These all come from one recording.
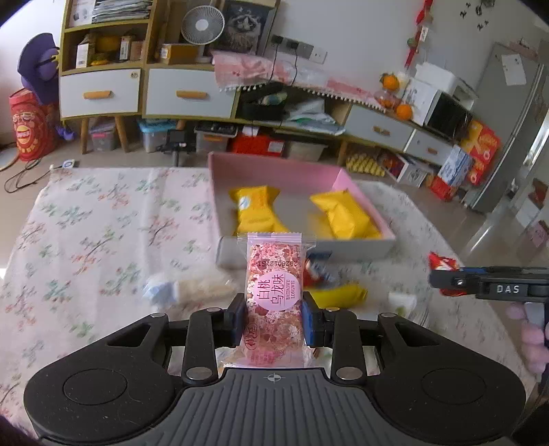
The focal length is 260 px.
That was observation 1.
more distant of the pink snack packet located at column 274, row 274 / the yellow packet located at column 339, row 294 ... the yellow packet
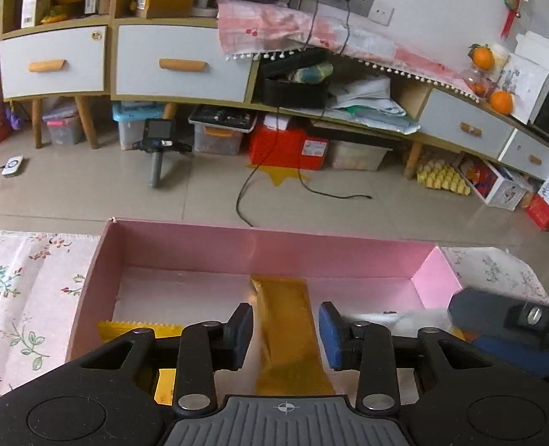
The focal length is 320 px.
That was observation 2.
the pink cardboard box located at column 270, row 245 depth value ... 206 mm
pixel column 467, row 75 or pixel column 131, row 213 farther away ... pixel column 467, row 75
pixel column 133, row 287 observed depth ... 191 mm
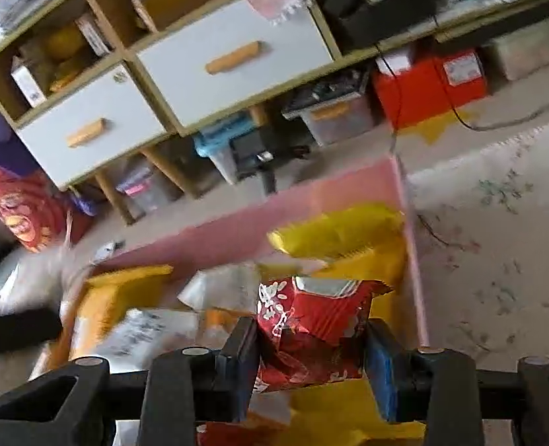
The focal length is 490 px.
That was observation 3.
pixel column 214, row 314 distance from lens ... 239 mm
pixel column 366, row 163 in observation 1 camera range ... 1445 mm
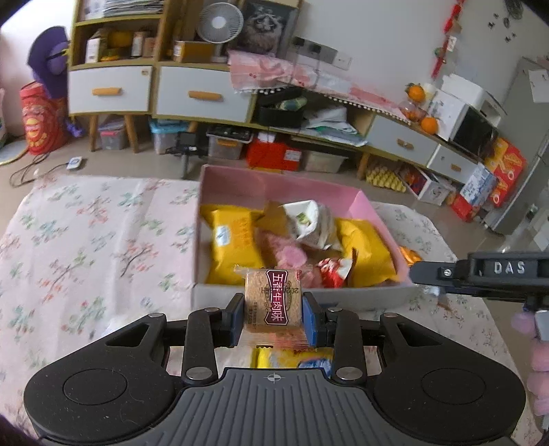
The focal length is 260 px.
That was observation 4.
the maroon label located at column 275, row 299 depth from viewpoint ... 135 mm
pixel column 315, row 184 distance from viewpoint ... 372 mm
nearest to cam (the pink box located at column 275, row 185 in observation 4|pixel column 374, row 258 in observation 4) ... pixel column 374, row 258 in observation 4
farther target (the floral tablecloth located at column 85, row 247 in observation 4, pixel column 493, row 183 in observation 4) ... pixel column 493, row 183 in observation 4
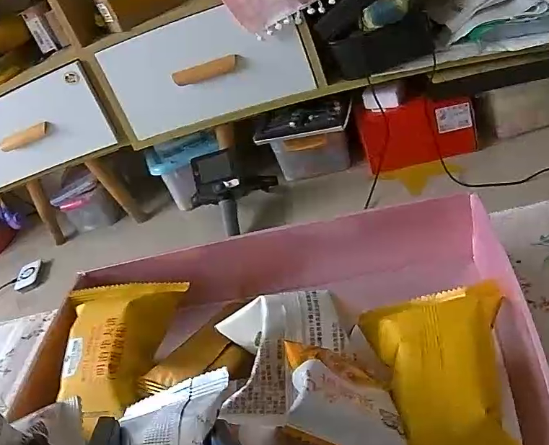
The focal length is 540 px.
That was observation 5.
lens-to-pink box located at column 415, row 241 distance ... 293 mm
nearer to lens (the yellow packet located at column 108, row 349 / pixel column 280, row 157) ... the yellow packet located at column 108, row 349
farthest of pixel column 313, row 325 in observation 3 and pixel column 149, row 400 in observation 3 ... pixel column 313, row 325 in observation 3
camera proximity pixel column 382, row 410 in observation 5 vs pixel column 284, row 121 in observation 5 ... pixel column 382, row 410 in observation 5
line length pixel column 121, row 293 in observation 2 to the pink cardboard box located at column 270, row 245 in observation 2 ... 103 mm
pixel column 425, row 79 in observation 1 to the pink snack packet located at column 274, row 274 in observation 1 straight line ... 1628 mm
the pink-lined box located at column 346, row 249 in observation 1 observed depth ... 318 mm
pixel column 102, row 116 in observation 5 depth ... 967 mm
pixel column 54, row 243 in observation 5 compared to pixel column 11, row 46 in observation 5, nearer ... pixel column 11, row 46 in observation 5
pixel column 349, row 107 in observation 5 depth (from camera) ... 988 mm
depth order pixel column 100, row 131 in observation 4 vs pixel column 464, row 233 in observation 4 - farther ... pixel column 464, row 233 in observation 4
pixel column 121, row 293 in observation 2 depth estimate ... 184 mm
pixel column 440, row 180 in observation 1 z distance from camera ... 1519 mm
